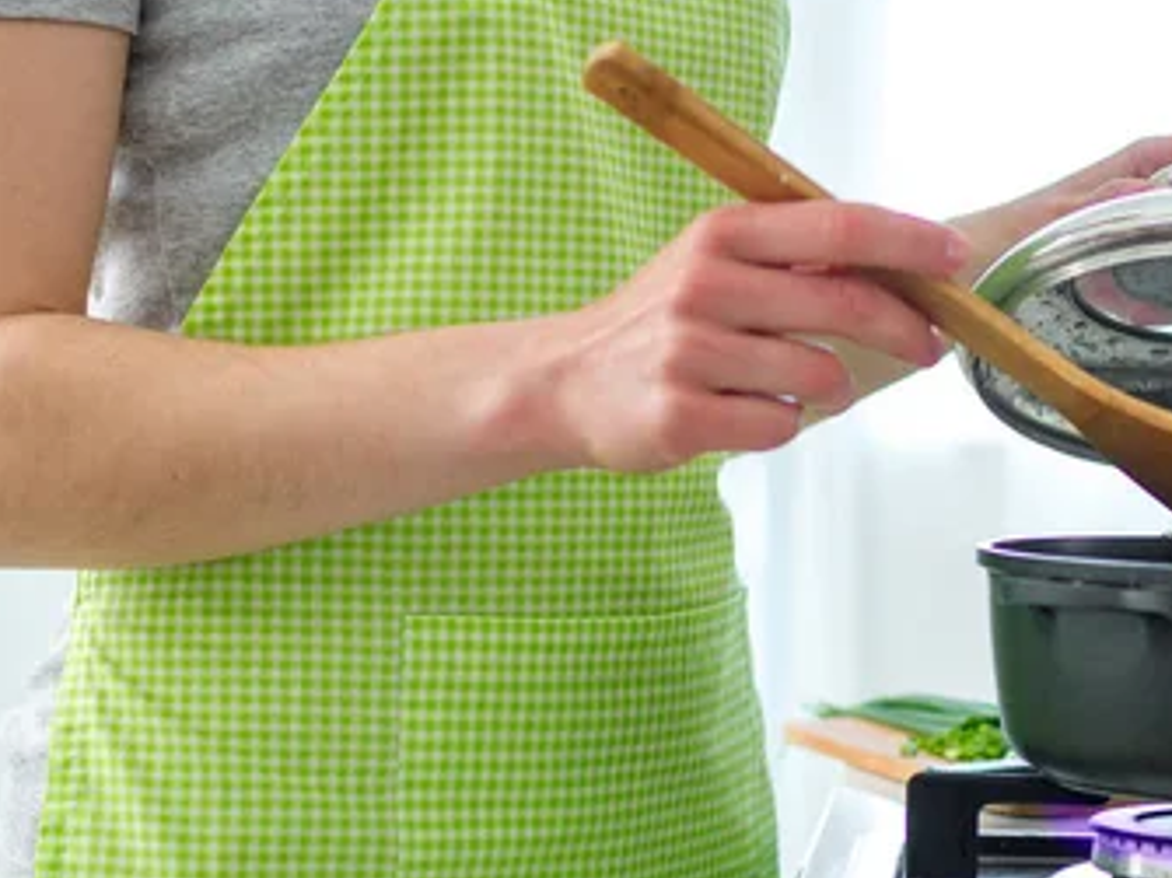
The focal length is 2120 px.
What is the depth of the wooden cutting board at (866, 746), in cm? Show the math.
Edge pixels: (789, 721), (927, 767)
Physical span ≈ 8.8 cm
Apparent span = √((927 - 789)² + (767 - 721)²) = 145 px
Depth = focal length · physical span / apparent span = 2120 · 8.8 / 145 = 128.7 cm
